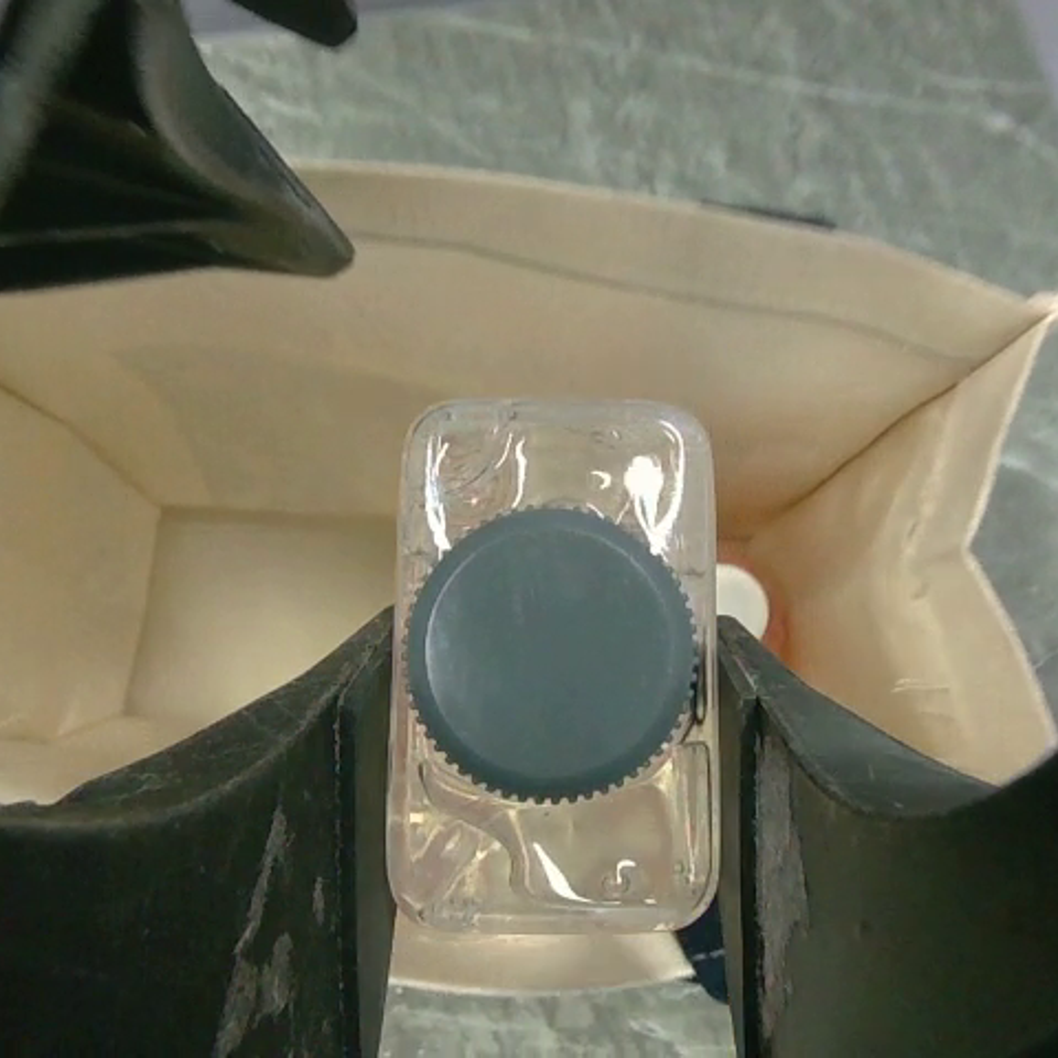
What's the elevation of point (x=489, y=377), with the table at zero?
Its height is 16.9 cm.
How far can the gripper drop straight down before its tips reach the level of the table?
I'd estimate 29.5 cm.
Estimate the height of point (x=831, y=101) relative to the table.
It's 0.0 cm up.
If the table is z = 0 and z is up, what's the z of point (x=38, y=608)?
Its height is 8.1 cm.
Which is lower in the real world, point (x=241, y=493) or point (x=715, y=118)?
It's point (x=715, y=118).
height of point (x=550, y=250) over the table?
Its height is 23.5 cm.
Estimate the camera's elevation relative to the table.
It's 44.4 cm up.
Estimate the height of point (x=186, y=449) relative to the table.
Its height is 7.0 cm.
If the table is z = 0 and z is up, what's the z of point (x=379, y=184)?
It's 24.8 cm up.
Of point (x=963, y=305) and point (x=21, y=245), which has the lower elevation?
Point (x=963, y=305) is lower.
